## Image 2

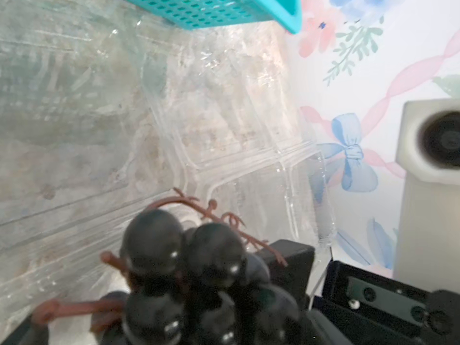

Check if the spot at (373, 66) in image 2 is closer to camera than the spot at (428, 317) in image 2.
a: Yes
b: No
b: No
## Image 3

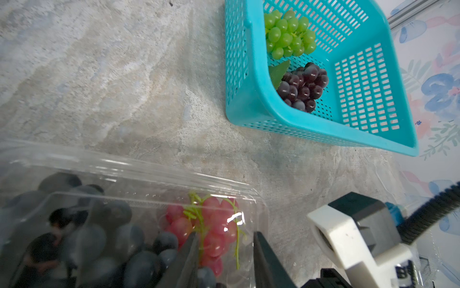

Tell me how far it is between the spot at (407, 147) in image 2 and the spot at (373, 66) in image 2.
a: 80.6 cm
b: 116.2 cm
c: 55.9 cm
c: 55.9 cm
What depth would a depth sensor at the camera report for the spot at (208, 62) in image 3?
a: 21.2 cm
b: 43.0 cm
a: 21.2 cm
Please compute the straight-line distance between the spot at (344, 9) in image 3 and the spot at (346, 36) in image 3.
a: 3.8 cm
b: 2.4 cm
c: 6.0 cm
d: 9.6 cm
c: 6.0 cm
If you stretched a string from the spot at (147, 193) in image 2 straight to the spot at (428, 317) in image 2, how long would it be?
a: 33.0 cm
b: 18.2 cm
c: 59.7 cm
b: 18.2 cm
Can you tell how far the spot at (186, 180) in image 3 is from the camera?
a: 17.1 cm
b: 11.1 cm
a: 17.1 cm
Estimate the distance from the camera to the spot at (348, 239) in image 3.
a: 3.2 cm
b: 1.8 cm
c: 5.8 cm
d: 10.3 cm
d: 10.3 cm
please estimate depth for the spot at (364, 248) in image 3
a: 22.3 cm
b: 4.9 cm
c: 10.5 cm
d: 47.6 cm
c: 10.5 cm
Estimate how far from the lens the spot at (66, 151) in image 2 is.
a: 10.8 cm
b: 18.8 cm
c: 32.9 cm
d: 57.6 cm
b: 18.8 cm
